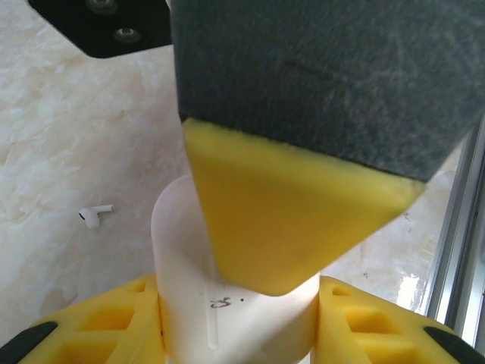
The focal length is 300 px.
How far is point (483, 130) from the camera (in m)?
0.318
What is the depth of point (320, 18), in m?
0.035
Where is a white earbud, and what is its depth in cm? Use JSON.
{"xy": [88, 214], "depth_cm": 29.5}
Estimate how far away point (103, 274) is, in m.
0.272
